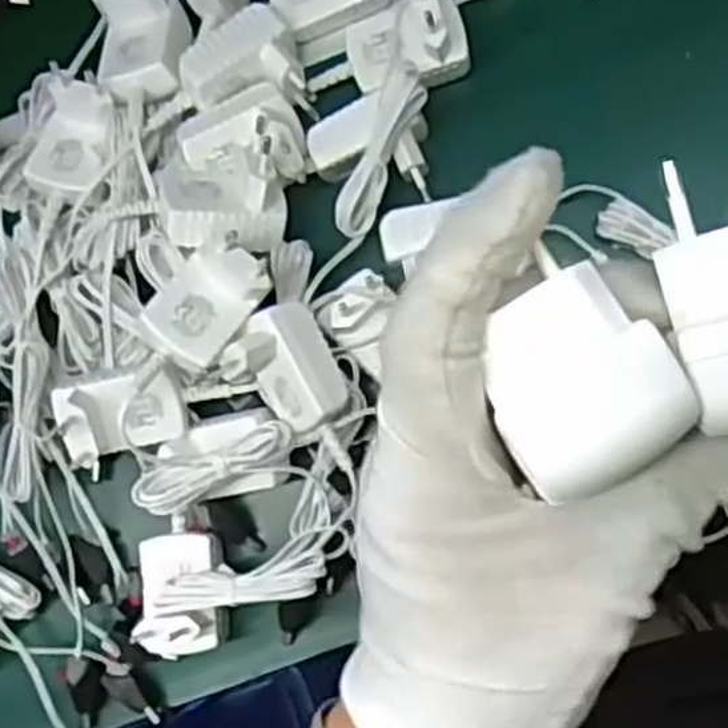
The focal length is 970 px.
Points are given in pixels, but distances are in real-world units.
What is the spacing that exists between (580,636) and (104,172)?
1.211ft

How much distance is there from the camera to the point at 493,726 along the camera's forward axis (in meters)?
0.219

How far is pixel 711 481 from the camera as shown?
21.7 cm

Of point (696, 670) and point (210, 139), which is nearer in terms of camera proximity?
point (696, 670)

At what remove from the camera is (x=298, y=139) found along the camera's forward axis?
50.0 centimetres

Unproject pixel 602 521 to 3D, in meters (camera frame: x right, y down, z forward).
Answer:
(0.054, 0.035, 0.215)

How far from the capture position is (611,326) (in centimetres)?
20.4

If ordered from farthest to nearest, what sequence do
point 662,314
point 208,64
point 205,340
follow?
point 208,64
point 205,340
point 662,314

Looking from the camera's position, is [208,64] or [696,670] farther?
[208,64]

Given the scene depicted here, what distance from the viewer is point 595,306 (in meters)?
0.207

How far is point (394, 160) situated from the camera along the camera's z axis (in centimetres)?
48.7

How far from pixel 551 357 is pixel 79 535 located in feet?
1.268

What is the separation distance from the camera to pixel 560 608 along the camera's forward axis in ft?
0.706

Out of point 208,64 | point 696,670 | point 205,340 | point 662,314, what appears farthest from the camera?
point 208,64

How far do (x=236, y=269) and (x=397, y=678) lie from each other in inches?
10.33

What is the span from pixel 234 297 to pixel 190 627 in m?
0.163

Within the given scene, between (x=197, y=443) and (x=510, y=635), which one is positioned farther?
(x=197, y=443)

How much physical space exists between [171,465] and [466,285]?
0.989ft

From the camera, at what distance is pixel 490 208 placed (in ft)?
0.638

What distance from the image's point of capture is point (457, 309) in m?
0.198

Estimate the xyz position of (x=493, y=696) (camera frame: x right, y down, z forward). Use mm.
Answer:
(29, 75, 217)

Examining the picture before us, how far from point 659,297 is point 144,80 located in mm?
368

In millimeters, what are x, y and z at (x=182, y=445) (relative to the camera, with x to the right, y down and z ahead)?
(-91, 41, 496)
